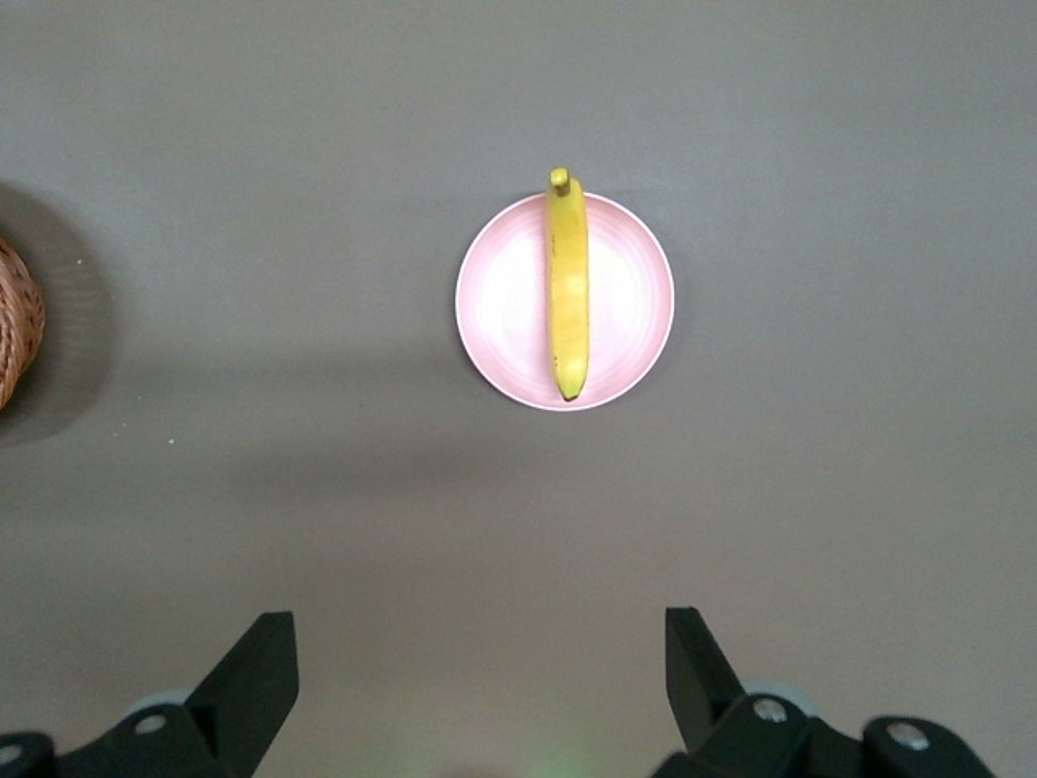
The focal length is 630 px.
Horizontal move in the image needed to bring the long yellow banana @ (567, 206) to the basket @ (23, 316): left.
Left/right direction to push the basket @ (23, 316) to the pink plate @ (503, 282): right.
